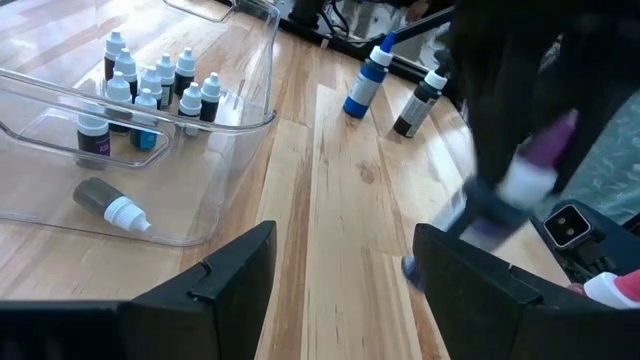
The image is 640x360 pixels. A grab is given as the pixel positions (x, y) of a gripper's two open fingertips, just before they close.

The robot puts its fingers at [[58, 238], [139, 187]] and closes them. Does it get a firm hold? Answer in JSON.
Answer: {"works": true}

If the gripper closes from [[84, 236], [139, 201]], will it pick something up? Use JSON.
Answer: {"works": true}

